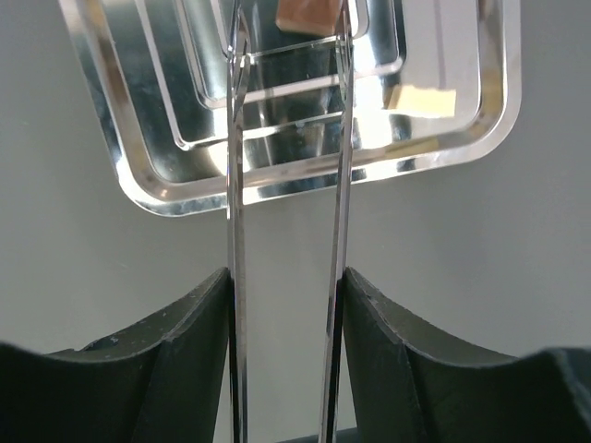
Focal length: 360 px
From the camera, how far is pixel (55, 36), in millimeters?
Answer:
About 220 mm from the camera.
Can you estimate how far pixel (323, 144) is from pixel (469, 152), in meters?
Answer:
Roughly 0.093 m.
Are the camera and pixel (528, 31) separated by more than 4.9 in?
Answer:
Yes
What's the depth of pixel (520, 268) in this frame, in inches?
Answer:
That's 10.4 in.
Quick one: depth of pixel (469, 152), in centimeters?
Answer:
Its depth is about 23.0 cm.
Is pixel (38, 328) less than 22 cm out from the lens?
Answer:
No
